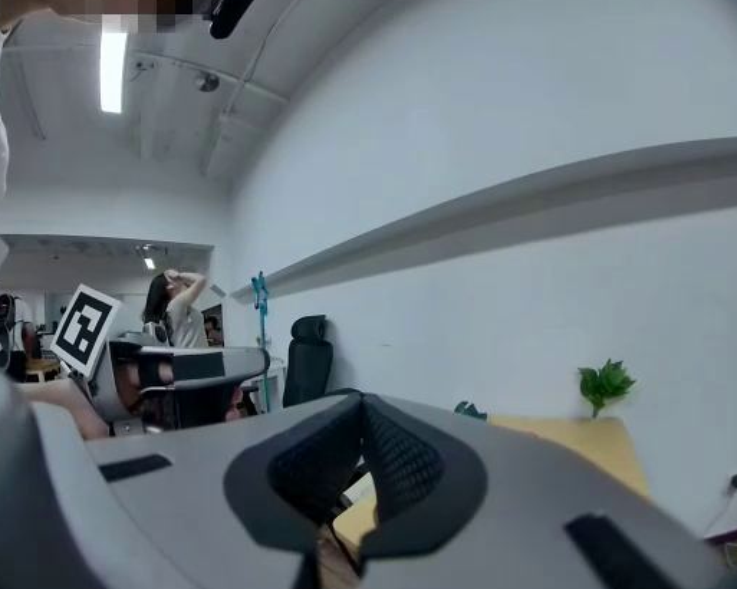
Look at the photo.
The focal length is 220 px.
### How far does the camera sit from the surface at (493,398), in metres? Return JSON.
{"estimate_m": 0.705}

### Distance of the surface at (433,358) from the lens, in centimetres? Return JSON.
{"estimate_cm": 87.8}

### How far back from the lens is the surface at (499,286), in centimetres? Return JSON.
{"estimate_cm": 70.8}

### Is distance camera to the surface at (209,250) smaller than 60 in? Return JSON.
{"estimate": false}

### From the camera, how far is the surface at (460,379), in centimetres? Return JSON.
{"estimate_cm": 79.6}

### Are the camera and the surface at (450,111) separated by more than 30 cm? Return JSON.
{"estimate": true}

